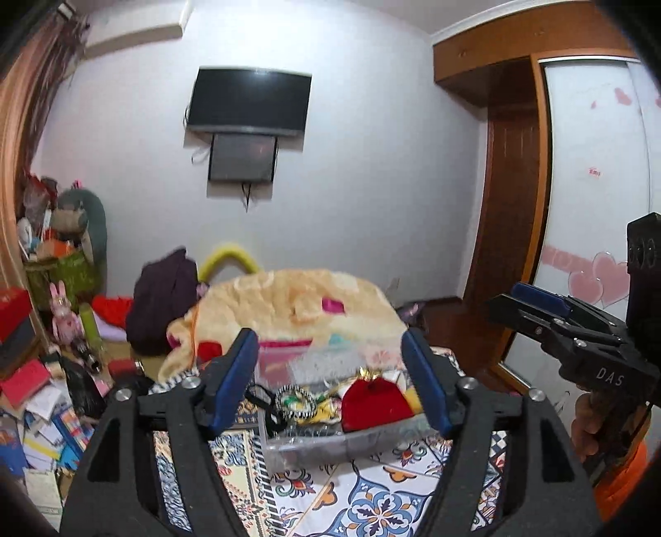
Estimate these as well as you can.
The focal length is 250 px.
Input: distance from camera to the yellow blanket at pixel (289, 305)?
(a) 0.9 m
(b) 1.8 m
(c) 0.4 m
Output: a
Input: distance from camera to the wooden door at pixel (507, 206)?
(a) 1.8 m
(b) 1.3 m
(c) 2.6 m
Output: a
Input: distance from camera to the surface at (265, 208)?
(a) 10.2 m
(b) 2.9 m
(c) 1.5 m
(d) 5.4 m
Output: c
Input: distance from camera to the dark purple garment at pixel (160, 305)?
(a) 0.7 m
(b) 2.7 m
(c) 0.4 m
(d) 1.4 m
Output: a
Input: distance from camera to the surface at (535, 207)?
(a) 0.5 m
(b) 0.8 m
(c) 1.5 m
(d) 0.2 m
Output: c
